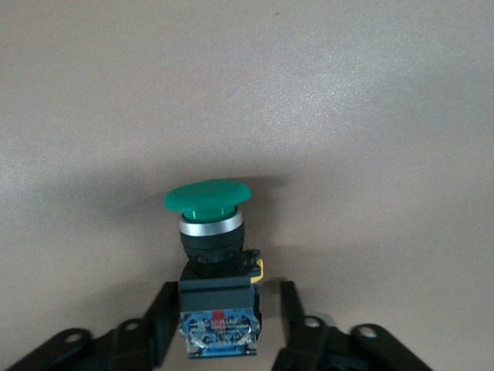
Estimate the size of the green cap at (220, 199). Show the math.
Actual size ≈ 3.7 cm
Endpoints: (169, 209), (251, 193)
Size in the image = √((251 − 169)² + (209 − 193)²) = 84 px
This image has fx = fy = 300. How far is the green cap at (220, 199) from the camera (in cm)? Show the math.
Depth = focal length × actual size ÷ size in the image = 300 × 3.7 ÷ 84 = 13.2 cm
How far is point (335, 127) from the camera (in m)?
0.14
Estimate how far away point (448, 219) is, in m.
0.15
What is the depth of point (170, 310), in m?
0.14
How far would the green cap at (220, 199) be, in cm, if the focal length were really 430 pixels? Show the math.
Depth = focal length × actual size ÷ size in the image = 430 × 3.7 ÷ 84 = 18.9 cm
